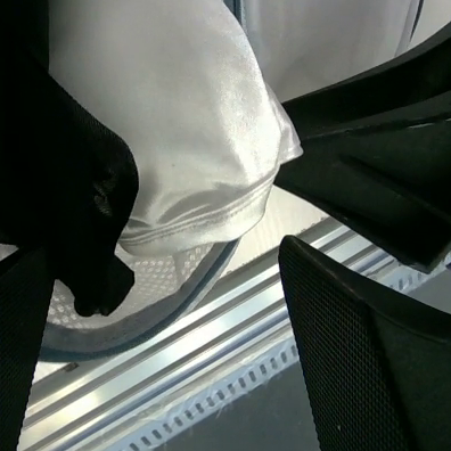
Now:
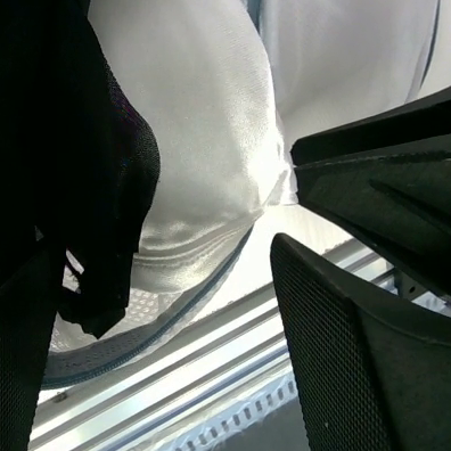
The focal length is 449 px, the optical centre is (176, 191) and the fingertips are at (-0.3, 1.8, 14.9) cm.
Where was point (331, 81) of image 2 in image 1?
[319, 39]
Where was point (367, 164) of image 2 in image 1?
[335, 138]
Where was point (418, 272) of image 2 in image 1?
[388, 243]
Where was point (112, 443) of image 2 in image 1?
[124, 406]
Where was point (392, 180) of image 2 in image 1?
[359, 153]
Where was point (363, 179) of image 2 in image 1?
[332, 153]
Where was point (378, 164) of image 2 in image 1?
[345, 137]
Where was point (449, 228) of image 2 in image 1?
[415, 197]
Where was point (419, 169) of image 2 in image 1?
[384, 139]
